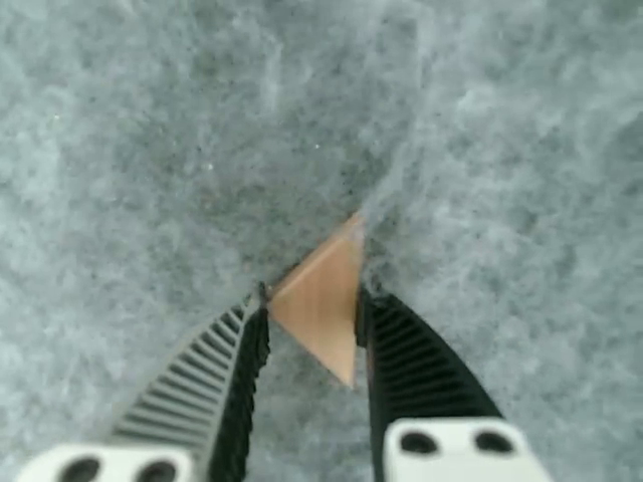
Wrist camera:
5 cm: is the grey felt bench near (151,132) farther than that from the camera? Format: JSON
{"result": true}
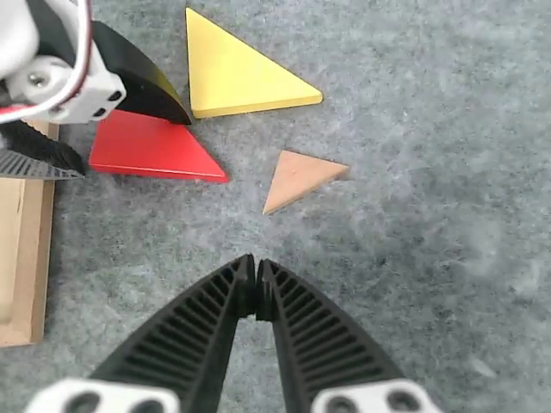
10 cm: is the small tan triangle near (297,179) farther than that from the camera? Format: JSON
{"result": true}
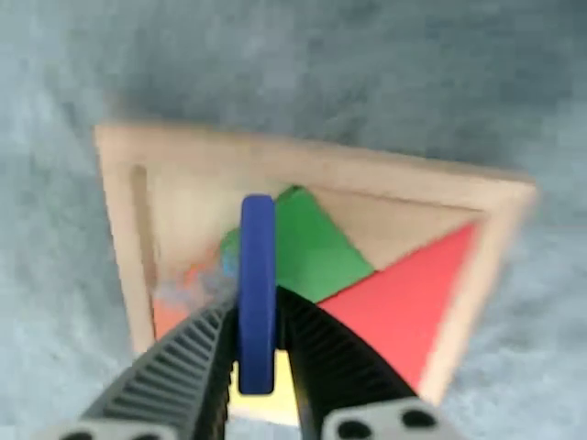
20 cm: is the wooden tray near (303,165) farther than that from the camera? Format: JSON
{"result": false}
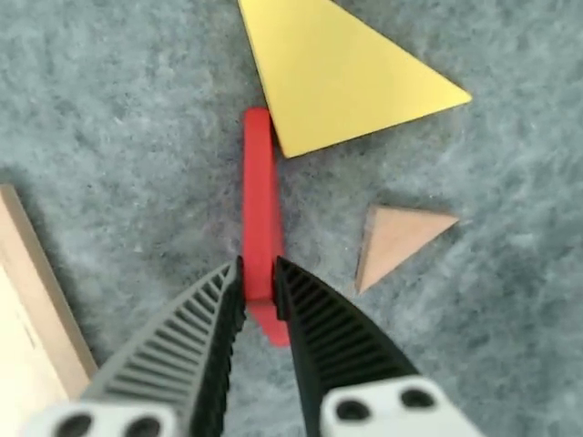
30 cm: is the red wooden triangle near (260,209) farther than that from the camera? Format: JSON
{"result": false}
